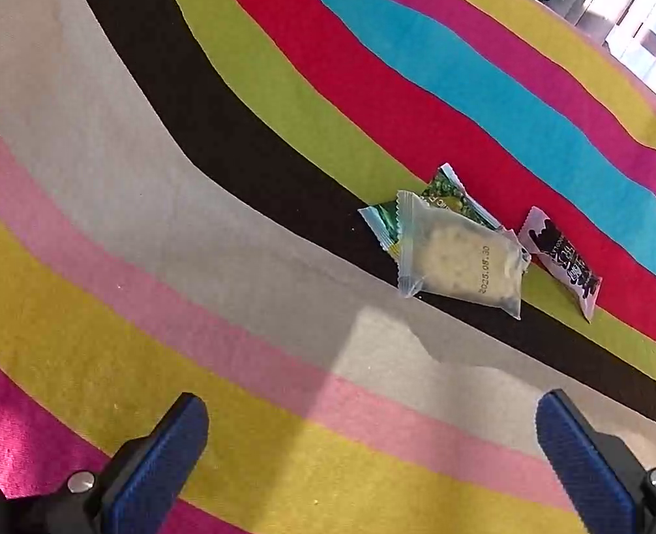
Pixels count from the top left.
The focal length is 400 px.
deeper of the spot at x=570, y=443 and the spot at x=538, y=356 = spot at x=538, y=356
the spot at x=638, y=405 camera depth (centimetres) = 19.9
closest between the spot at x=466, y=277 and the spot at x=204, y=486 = spot at x=204, y=486
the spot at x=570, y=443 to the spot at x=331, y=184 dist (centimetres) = 17.2
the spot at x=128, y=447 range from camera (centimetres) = 8.1
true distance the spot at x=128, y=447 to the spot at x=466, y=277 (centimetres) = 16.6
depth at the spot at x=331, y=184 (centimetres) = 21.6
